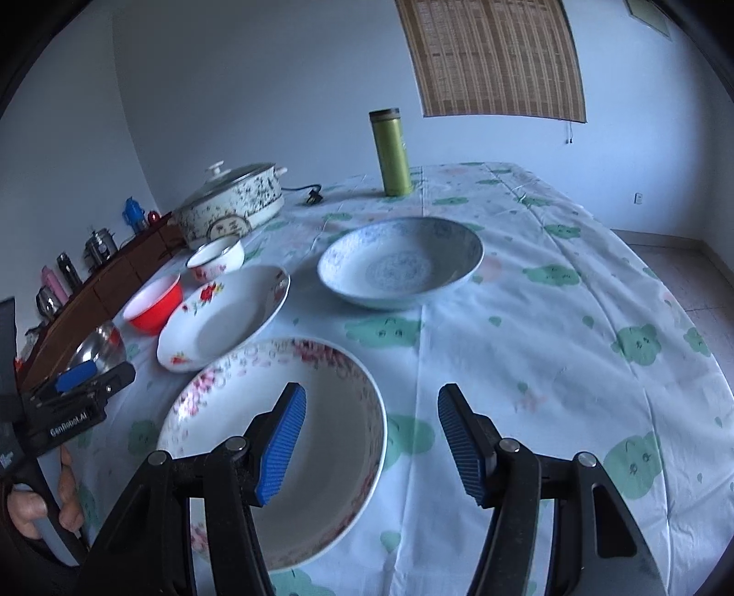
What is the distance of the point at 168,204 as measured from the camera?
2.087 meters

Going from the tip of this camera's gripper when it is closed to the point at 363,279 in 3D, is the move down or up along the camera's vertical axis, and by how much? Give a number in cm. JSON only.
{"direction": "up", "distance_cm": 7.6}

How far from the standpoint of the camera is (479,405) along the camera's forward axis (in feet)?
0.560

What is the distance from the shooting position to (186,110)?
4.808ft

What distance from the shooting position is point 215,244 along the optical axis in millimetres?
438

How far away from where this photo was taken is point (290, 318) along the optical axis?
0.287m

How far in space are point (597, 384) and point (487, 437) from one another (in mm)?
151

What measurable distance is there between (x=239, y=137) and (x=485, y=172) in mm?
1919

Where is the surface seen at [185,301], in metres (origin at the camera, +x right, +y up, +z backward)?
(-0.243, 0.018, -0.315)

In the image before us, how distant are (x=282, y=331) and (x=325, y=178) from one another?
72.97 inches

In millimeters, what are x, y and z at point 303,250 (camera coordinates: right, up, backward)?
(-100, 100, -412)

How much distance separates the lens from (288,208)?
64.0 centimetres

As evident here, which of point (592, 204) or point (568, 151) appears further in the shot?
point (592, 204)

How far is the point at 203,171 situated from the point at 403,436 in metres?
2.558

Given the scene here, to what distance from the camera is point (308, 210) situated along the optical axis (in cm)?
57.5

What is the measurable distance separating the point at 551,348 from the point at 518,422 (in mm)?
73

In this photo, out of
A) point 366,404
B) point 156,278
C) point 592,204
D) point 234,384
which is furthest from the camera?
point 592,204

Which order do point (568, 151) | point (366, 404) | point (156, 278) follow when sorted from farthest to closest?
point (568, 151), point (156, 278), point (366, 404)

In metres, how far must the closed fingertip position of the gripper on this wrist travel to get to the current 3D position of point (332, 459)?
0.066

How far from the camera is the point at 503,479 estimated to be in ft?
0.207

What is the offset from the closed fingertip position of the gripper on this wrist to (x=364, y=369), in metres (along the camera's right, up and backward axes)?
(-0.004, 0.002, -0.046)

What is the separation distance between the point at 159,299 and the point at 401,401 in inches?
12.88

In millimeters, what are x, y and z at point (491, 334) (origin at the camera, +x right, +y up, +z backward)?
(98, -16, -214)

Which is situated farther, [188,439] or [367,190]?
[367,190]

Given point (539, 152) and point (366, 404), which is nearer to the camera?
point (366, 404)

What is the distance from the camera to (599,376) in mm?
156

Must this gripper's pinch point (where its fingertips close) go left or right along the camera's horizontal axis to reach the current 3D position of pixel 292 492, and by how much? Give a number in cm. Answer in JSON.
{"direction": "left", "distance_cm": 4.9}
